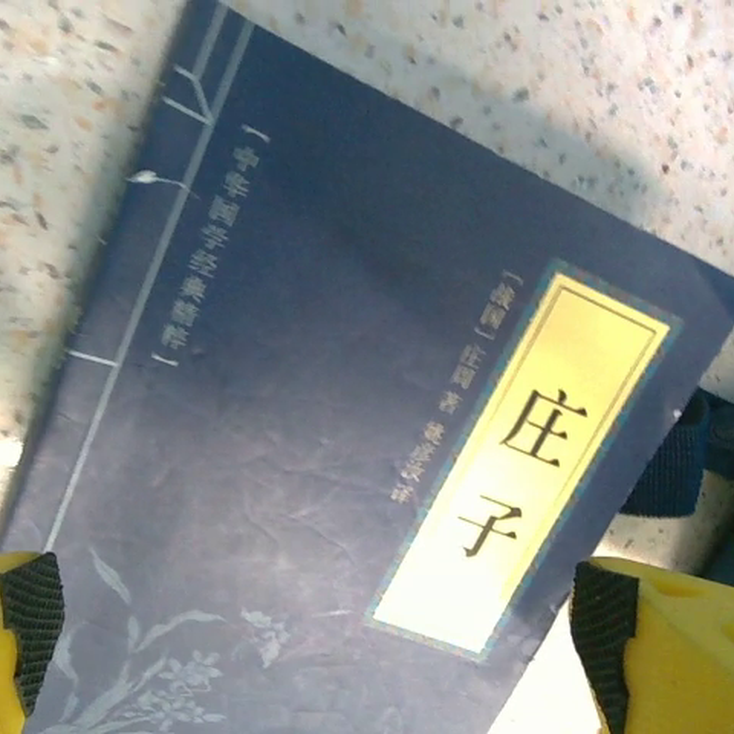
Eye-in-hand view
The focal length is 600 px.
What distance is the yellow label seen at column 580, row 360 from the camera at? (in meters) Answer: The yellow label seen at column 580, row 360 sits about 0.131 m away.
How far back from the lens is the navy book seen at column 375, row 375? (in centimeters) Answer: The camera is 12.7 cm from the navy book seen at column 375, row 375.
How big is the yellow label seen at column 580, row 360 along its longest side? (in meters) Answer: close to 0.092 m
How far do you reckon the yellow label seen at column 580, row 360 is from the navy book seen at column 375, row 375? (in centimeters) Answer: roughly 4.6 cm
